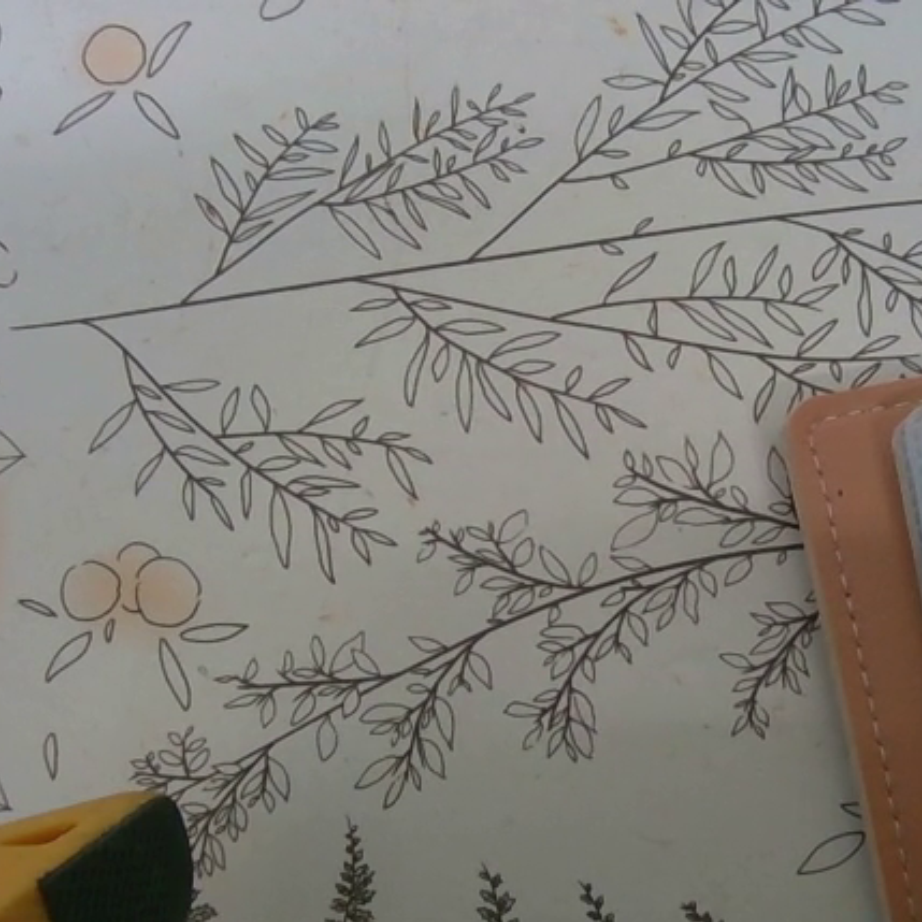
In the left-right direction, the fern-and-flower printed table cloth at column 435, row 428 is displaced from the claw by 2.1 centimeters to the left.
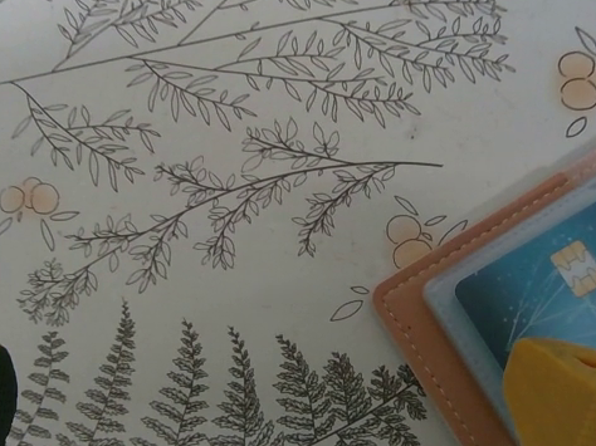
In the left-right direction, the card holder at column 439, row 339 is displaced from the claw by 4.5 centimeters to the right.
